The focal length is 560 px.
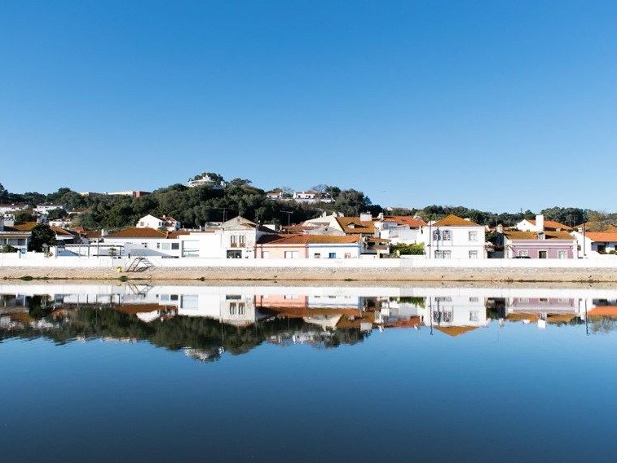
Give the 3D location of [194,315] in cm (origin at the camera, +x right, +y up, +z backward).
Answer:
(-574, -421, -2806)

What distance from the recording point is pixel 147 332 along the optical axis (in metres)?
23.2

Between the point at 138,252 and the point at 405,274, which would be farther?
the point at 138,252

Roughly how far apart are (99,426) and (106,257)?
41.2 metres

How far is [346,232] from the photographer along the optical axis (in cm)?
6530

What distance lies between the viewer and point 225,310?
97.3ft

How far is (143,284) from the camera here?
45.9 metres

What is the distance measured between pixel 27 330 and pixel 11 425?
13.5 m

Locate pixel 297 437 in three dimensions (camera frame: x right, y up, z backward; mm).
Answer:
(-217, -3925, -10591)

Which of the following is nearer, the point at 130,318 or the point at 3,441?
the point at 3,441

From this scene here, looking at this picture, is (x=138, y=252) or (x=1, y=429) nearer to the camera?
(x=1, y=429)

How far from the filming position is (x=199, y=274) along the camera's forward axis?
47.8m

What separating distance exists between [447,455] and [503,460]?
93 cm

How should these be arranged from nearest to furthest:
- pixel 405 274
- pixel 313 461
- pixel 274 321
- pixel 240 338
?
1. pixel 313 461
2. pixel 240 338
3. pixel 274 321
4. pixel 405 274

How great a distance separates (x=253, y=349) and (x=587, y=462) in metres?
12.1

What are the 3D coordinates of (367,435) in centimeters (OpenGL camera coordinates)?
(114, -393, -1065)

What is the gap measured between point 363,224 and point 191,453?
226 feet

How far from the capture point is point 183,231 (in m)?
67.6

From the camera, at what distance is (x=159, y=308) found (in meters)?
30.7

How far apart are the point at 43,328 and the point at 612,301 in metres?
30.9

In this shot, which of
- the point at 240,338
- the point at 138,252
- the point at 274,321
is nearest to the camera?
the point at 240,338

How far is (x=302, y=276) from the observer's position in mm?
46797

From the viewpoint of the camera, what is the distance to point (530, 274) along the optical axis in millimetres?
44645
